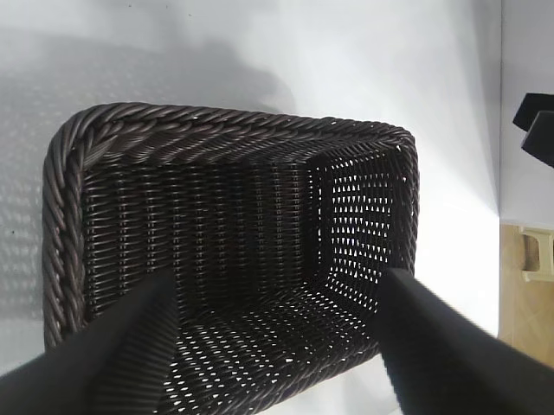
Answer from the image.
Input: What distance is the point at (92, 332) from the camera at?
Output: About 8.6 centimeters.
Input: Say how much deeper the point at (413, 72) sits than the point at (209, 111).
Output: The point at (413, 72) is farther by 30.7 centimeters.
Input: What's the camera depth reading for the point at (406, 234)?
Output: Maybe 35.3 centimeters.
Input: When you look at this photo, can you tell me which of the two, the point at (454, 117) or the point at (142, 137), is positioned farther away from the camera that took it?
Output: The point at (454, 117).
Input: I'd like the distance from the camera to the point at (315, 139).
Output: That's 29.5 centimeters.
